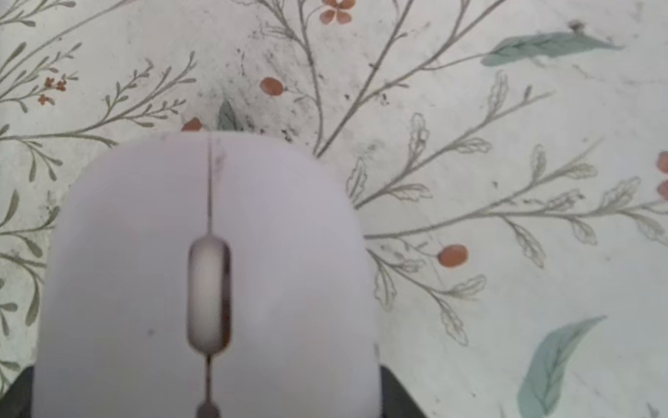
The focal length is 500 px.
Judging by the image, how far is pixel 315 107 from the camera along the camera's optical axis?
16.2 cm

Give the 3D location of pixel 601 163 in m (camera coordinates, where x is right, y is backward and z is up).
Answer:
(0.070, -0.160, 0.014)

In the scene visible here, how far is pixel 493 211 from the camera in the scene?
0.159 meters

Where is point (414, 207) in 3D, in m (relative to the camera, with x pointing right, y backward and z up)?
(0.022, -0.159, 0.002)

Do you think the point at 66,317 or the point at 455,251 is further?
the point at 455,251

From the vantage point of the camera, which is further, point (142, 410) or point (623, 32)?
point (623, 32)

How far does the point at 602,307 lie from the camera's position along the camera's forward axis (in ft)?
0.515

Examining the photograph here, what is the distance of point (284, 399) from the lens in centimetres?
8.0

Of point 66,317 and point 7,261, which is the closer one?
point 66,317

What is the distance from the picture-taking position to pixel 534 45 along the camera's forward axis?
16.3 cm

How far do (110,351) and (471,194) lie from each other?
0.115m

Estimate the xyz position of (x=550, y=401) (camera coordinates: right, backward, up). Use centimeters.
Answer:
(5.2, -15.5, -4.4)

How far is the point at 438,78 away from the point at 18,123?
0.149m

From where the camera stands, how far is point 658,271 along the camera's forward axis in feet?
0.518

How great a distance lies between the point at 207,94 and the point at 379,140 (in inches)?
2.29

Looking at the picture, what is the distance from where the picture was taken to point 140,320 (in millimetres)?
75

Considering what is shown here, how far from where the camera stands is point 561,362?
156 millimetres

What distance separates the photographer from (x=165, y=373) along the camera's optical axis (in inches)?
2.94

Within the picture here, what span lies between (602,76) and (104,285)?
149 mm

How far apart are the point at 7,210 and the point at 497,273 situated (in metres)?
0.160

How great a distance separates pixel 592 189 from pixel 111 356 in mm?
136
